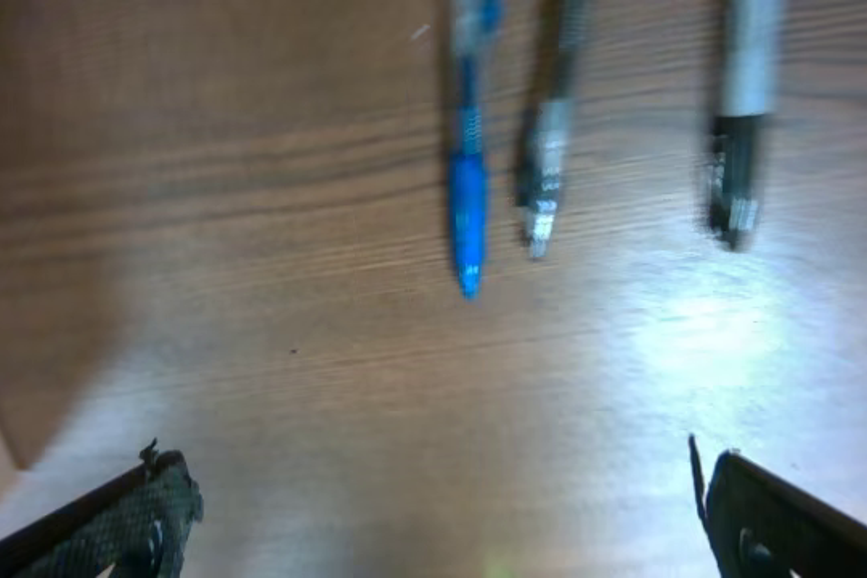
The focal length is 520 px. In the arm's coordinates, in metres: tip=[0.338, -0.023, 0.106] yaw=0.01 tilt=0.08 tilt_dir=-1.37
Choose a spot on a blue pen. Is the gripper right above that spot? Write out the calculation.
Blue pen: pixel (464, 217)
Spot straight below the gripper: (447, 229)
Error right in the image ≈ 0.006 m
Error up in the image ≈ 0.007 m
Image right, in the arm's axes = (cos(yaw), sin(yaw)) = (cos(0.01), sin(0.01)) = (1.000, 0.010)
Image up, in the arm's axes = (-sin(yaw), cos(yaw)) = (-0.010, 1.000)
Move = error right × image right + error up × image up = 0.006 × (1.000, 0.010) + 0.007 × (-0.010, 1.000) = (0.006, 0.007) m
Goal = tip + move = (0.338, -0.023) + (0.006, 0.007) = (0.344, -0.016) m
Distance to move = √(0.006² + 0.007²) = 0.009 m
Lined up (within 0.02 m)? 0.009 < 0.02, so yes
